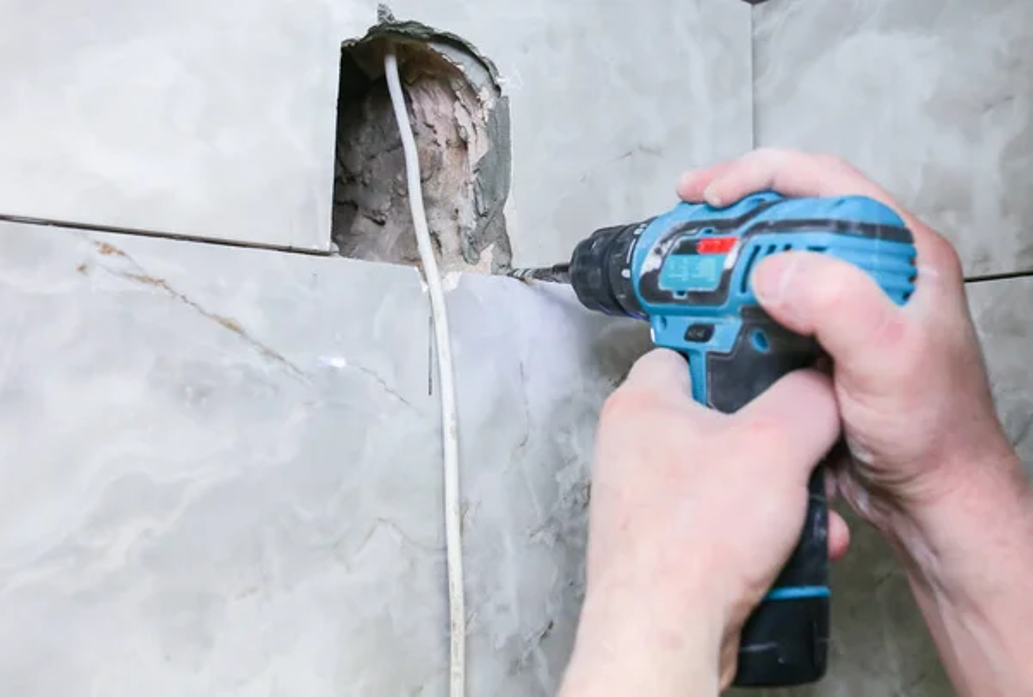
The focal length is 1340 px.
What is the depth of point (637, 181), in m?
0.765
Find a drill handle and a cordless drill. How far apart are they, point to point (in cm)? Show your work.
Drill handle: at (804, 575), depth ≈ 53.7 cm
Cordless drill: at (744, 355), depth ≈ 55.4 cm
Gap in the image plane ≈ 9.1 cm
Depth gap = 55.4 − 53.7 = 1.7 cm
Straight-line distance = √(gap in the image plane² + depth gap²) = √(9.1² + 1.7²) = 9.3 cm
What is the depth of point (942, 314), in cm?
54.2
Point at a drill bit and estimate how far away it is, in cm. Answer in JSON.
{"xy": [543, 274], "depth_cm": 69.8}
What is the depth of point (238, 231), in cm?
60.2
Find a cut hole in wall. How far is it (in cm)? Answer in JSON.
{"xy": [441, 145], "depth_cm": 75.9}
